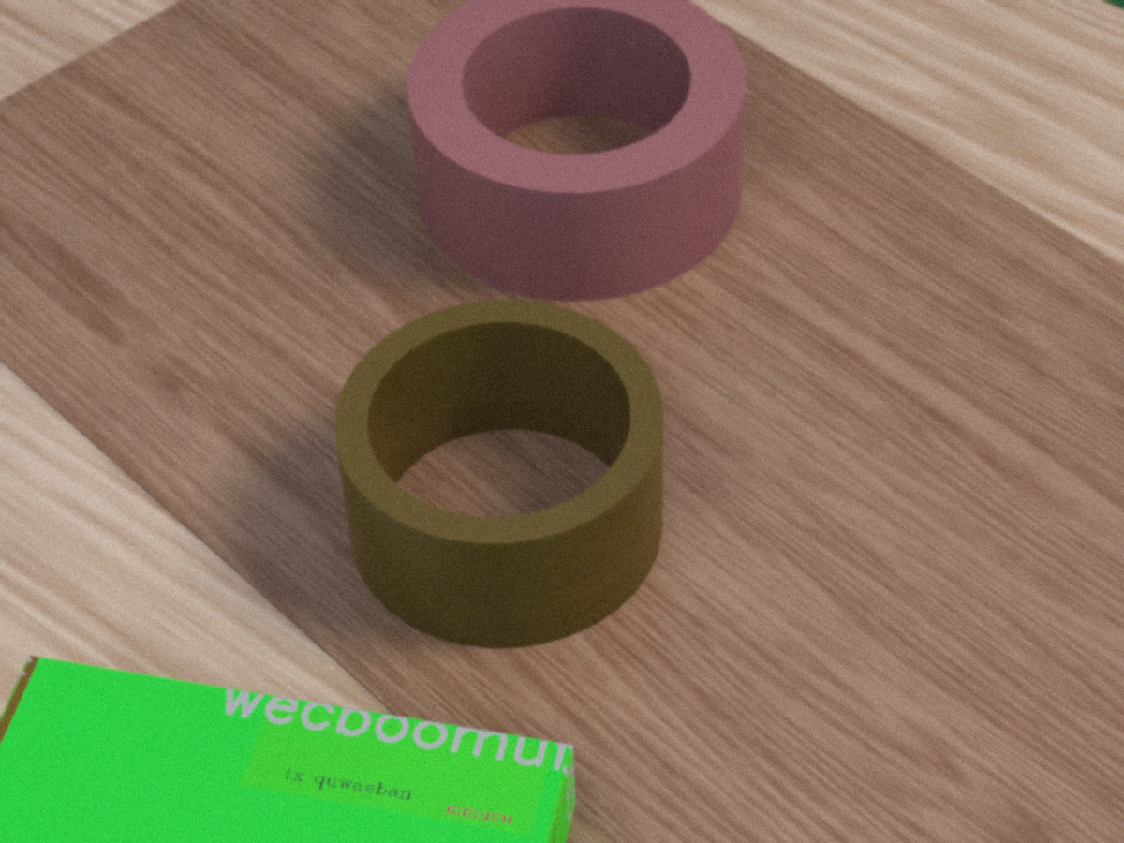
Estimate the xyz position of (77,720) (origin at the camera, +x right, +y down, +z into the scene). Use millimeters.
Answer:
(-130, 80, 627)

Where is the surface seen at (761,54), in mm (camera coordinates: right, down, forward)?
(73, -134, 855)

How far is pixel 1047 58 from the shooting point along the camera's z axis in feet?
2.792

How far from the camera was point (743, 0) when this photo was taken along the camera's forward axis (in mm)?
879

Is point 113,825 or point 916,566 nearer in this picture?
point 113,825

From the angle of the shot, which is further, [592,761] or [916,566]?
[916,566]

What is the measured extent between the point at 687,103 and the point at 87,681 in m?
0.275

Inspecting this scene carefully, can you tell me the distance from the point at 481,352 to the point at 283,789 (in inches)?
6.26

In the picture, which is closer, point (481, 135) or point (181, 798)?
point (181, 798)

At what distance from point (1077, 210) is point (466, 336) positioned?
0.230 metres

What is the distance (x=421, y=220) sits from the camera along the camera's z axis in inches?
31.48

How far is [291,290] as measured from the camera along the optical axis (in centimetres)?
77.8

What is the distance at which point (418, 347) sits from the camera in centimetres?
69.3

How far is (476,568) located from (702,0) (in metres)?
0.314

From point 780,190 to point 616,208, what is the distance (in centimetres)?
8.6

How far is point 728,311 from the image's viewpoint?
76.6 cm

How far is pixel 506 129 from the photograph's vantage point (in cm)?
82.6

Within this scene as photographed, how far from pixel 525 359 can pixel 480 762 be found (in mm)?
144

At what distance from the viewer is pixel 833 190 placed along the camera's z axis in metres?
0.804

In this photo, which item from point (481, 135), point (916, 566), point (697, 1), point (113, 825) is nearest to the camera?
point (113, 825)

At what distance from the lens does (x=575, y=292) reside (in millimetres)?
769

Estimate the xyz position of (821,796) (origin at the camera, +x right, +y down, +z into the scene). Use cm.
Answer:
(7.1, 10.3, 64.0)

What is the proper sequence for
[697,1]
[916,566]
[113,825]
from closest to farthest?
[113,825]
[916,566]
[697,1]
